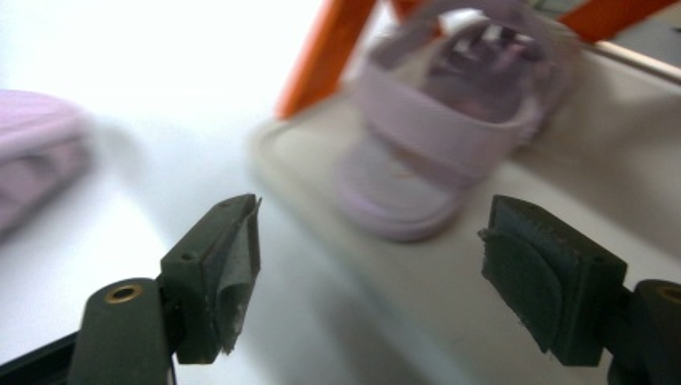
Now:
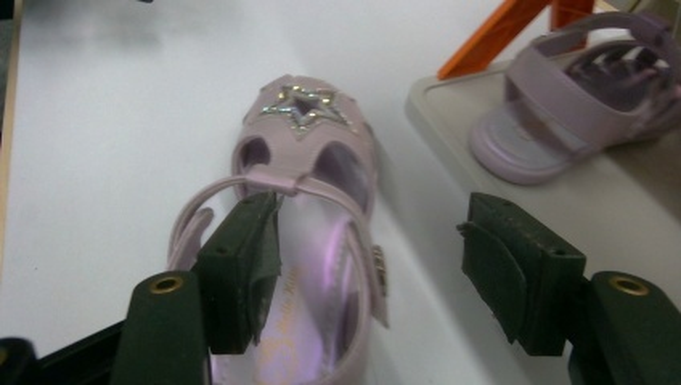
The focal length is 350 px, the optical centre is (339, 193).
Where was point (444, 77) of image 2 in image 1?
[286, 115]
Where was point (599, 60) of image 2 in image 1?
[463, 46]
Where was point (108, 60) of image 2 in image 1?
out of view
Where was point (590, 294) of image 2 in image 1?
on the gripper
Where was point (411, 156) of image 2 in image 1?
[266, 240]
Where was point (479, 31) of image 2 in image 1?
[310, 48]
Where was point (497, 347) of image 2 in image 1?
out of view
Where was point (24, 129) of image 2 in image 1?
out of view
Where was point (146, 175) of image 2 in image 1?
out of view
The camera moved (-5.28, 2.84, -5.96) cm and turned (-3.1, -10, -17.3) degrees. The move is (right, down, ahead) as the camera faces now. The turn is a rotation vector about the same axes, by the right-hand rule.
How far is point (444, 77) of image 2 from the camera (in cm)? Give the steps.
In image 1: (286, 115)
Lens distortion: small
Corrected for the turn = (286, 115) rotated by (3.1, 10, 17.3) degrees = (375, 92)
Disparity in x = 375 − 444 = -69 px
Pixels from centre = 375 − 339 = 36 px
Depth = (focal length × move right − pixels from centre × move ahead) ÷ disparity = (350 × (-5.28) − 36 × (-5.96)) ÷ (-69) = (-1848 − (-214.56)) ÷ (-69) = -1633.44 ÷ (-69) = 23.7 cm
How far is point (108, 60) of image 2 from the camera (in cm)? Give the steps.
In image 1: out of view, so can't triangulate
Depth ≈ 23.9 cm
